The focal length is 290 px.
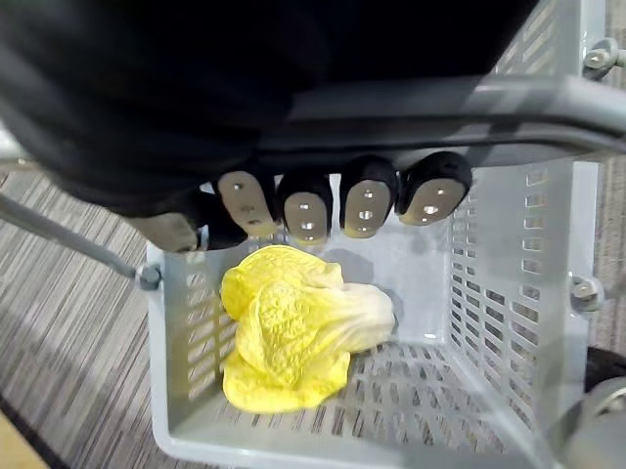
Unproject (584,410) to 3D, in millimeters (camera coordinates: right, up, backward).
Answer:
(131, -78, -135)

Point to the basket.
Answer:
[184, 327]

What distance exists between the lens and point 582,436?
0.426 feet

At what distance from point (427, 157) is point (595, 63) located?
114 millimetres

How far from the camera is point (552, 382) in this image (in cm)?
14.9

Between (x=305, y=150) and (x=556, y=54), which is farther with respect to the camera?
(x=556, y=54)

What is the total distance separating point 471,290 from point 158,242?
0.865 ft

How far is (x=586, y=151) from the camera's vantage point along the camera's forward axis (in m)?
0.064

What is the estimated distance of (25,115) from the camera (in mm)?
47

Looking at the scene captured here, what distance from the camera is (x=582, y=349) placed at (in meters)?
0.139

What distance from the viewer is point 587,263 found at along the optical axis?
15.2 cm

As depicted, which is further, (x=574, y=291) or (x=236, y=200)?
(x=574, y=291)

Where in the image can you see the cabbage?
[291, 333]

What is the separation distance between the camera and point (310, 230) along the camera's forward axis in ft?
0.308

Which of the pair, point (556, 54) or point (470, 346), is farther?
point (470, 346)

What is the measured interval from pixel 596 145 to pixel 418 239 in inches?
10.78

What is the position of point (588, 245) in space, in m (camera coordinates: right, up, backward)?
(0.150, 0.000, -0.154)

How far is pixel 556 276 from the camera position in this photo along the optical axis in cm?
15.7

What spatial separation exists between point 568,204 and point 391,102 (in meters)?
0.147
